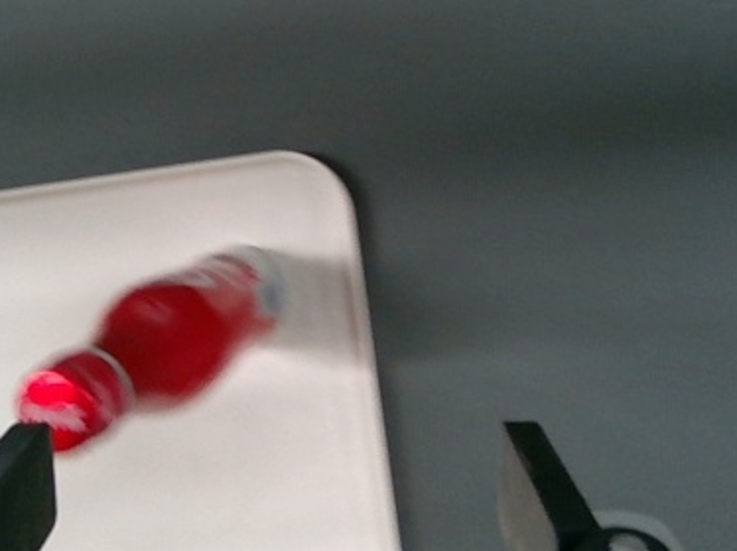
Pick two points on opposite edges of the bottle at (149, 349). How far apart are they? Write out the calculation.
True size ≈ 4.4 cm
Edges: (126, 293), (173, 404)
Apparent size = sqrt((173 - 126)^2 + (404 - 293)^2) = 121 px
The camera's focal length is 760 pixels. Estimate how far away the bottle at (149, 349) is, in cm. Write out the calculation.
Depth = focal length * true size / apparent size = 760 * 4.4 / 121 = 27.6 cm
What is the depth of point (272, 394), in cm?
39.8
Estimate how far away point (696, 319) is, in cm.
36.7
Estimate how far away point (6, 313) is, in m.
0.421
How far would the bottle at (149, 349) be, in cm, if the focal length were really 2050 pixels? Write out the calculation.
Depth = focal length * true size / apparent size = 2050 * 4.4 / 121 = 74.5 cm
